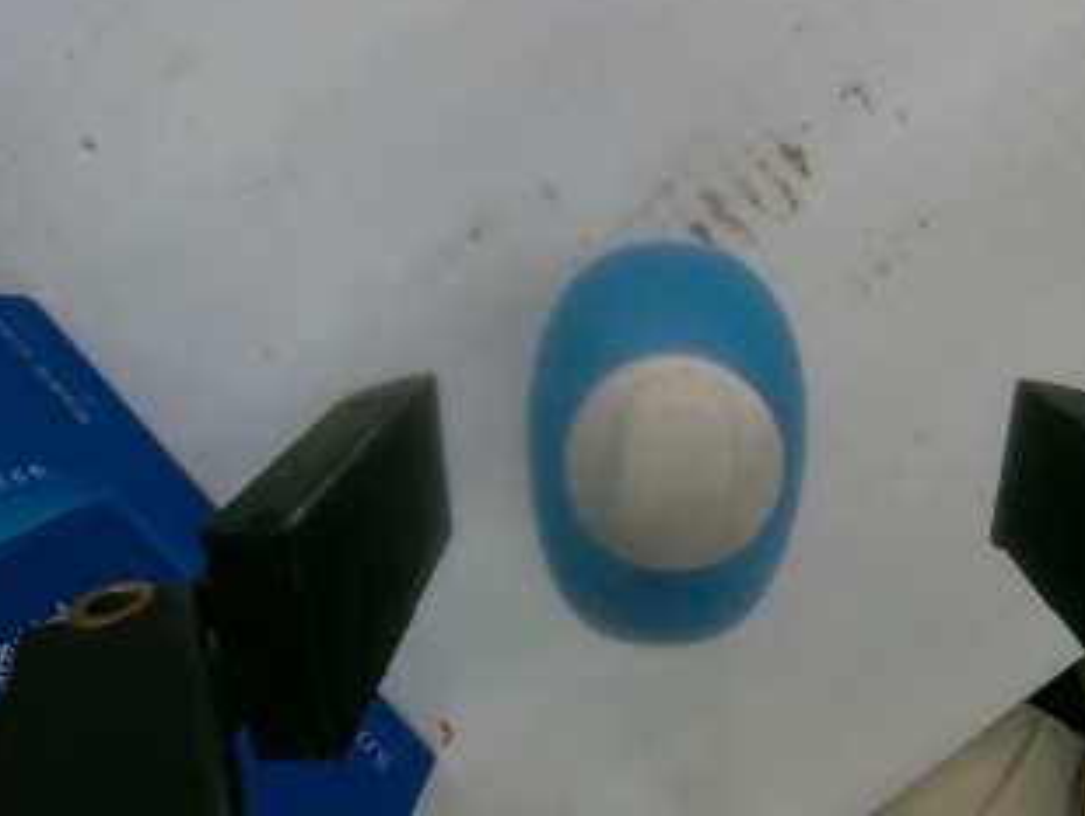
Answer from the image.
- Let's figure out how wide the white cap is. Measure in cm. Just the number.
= 3.1
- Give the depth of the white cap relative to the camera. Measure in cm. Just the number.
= 10.5
